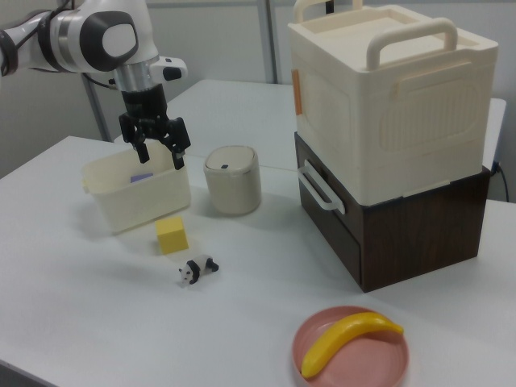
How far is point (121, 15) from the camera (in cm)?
77.2
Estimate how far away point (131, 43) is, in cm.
78.5
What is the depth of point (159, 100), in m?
0.89
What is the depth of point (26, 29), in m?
0.77
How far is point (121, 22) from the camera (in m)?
0.76
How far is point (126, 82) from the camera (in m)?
0.85
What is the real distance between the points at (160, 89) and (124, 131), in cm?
13.3
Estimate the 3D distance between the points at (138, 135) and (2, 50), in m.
0.29
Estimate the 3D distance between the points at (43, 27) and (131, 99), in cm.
18.2
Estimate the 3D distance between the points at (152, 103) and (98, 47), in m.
0.17
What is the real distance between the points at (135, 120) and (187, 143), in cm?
11.4
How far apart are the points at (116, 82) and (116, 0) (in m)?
0.15
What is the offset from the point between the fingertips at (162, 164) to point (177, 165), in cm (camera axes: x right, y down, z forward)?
3.6, 0.5, -3.5
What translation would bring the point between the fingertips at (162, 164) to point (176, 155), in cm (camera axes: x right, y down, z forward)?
3.5, -1.4, -4.6
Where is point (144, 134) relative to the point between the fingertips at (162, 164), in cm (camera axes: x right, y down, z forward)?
-2.7, -5.5, -3.7
